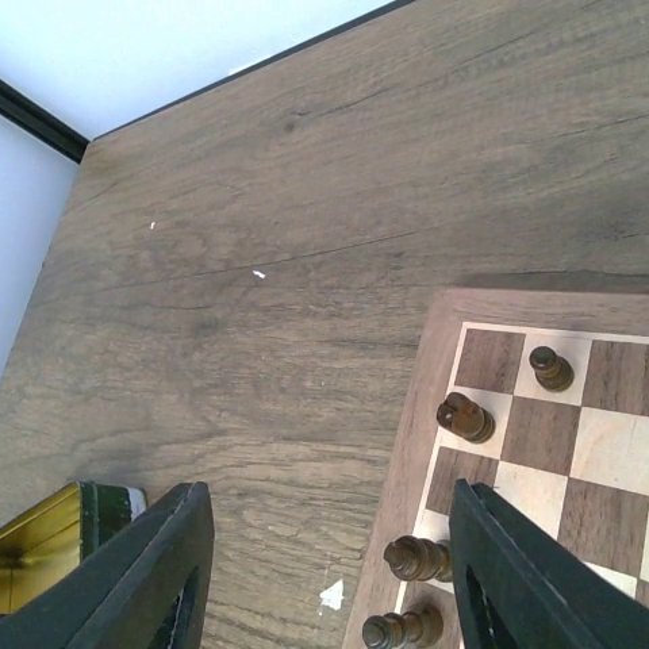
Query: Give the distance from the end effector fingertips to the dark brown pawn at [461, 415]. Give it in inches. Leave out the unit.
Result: 5.5
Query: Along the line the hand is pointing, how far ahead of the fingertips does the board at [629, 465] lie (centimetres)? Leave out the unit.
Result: 9.6
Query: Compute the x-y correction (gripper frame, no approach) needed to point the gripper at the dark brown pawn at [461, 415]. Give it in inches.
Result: 2.2 right; 2.3 down
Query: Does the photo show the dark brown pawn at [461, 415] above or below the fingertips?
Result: above
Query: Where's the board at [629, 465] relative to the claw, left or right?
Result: right
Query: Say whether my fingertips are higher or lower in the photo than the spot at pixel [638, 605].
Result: higher
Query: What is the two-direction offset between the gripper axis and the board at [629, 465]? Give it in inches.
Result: 4.7 right; 2.7 down
